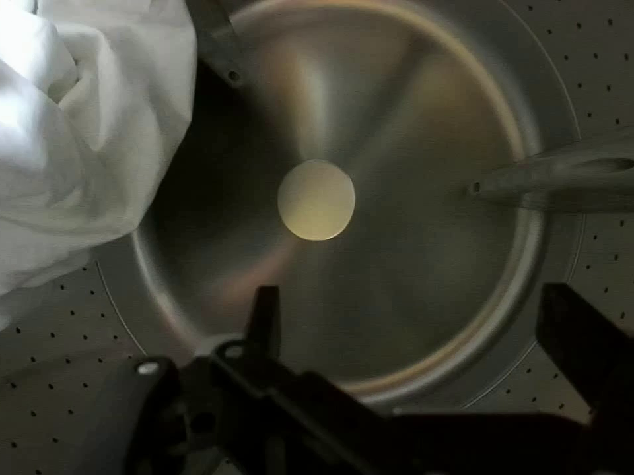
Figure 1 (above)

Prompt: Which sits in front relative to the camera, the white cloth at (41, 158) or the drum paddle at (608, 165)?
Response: The white cloth.

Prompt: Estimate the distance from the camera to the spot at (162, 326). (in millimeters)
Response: 516mm.

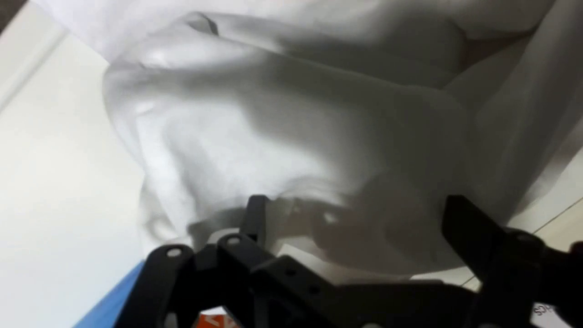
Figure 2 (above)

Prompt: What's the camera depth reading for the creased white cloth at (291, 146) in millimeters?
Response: 150mm.

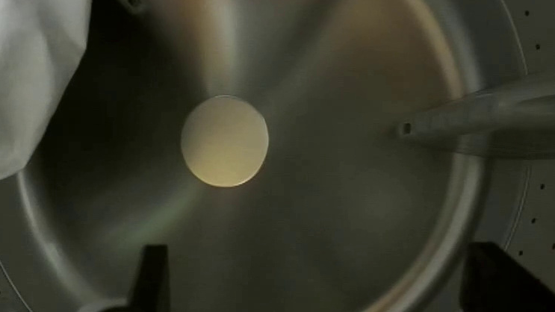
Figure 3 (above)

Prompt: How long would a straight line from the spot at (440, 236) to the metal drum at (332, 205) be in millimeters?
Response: 88mm.

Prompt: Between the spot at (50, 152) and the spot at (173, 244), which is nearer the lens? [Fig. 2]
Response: The spot at (173, 244).

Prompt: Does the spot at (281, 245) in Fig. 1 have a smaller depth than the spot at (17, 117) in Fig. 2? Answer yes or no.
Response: No.

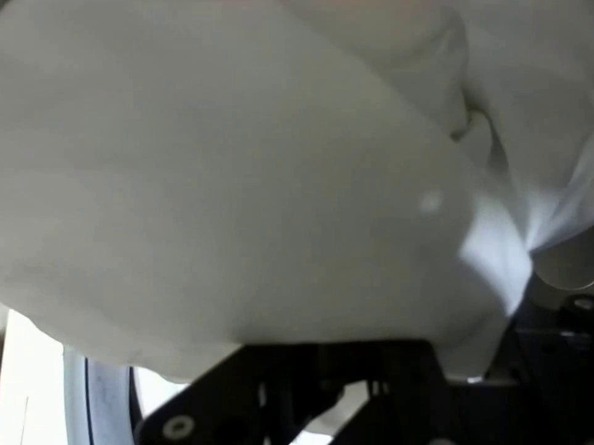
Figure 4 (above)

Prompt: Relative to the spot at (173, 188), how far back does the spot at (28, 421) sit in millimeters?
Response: 231mm.

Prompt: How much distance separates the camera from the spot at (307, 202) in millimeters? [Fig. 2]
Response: 157mm.

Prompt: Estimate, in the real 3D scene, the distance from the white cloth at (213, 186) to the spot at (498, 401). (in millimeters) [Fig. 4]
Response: 84mm.

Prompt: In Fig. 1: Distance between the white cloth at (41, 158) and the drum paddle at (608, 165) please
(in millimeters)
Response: 355mm.

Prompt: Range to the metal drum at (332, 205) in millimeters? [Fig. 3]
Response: 469mm.

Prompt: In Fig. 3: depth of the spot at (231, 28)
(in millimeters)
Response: 498mm.

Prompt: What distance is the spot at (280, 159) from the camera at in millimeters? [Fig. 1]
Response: 505mm.

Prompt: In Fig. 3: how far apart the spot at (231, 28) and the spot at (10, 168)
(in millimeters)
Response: 253mm.

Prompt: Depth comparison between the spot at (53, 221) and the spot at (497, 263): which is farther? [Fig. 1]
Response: The spot at (497, 263).

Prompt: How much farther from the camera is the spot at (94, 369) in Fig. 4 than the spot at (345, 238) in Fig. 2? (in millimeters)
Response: 189mm.

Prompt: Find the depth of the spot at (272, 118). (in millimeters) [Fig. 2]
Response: 151mm.

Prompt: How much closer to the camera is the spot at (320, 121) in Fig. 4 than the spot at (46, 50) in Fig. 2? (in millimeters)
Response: 98mm.

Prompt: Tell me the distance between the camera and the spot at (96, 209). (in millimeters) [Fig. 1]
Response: 297mm.

